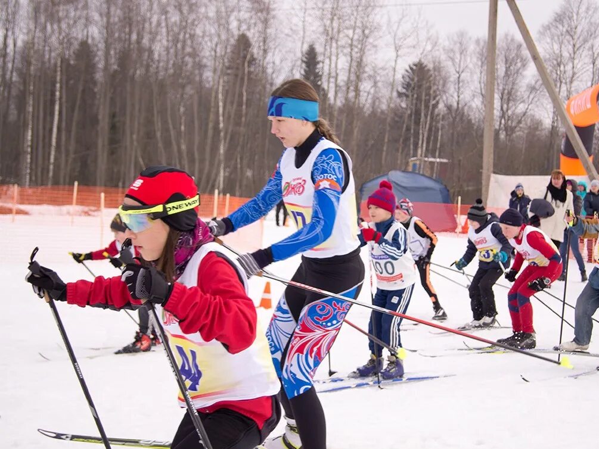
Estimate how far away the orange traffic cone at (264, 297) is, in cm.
882.0
